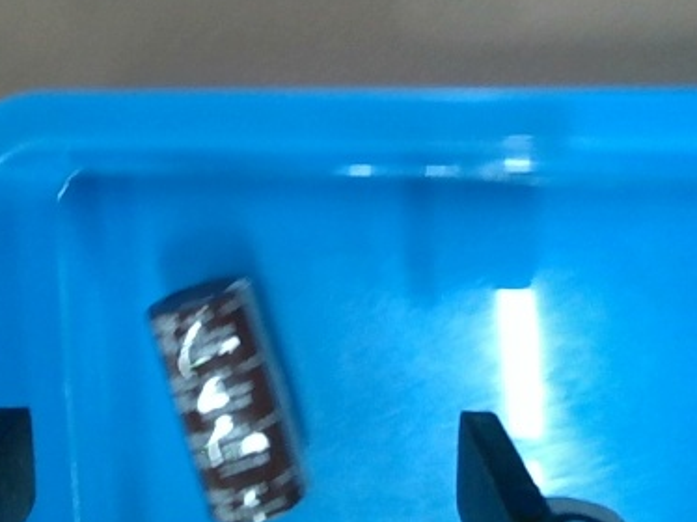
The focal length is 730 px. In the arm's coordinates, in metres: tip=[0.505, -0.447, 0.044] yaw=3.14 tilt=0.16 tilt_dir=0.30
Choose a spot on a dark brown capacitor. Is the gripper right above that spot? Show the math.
Dark brown capacitor: pixel (228, 398)
Going straight down, the gripper lands at: (272, 387)
Gap right in the picture ≈ -0.011 m
Gap up in the picture ≈ -0.002 m
Picture right, in the arm's axes = (cos(yaw), sin(yaw)) = (cos(3.14), sin(3.14)) = (-1.000, 0.002)
Picture up, in the arm's axes = (-sin(yaw), cos(yaw)) = (-0.002, -1.000)
Move = gap right × picture right + gap up × picture up = -0.011 × (-1.000, 0.002) + (-0.002) × (-0.002, -1.000) = (0.011, 0.002) m
Target = tip + move = (0.505, -0.447) + (0.011, 0.002) = (0.516, -0.445) m
Distance to move = √(0.011² + 0.002²) = 0.011 m
Lined up (within 0.02 m)? 0.011 < 0.02, so yes
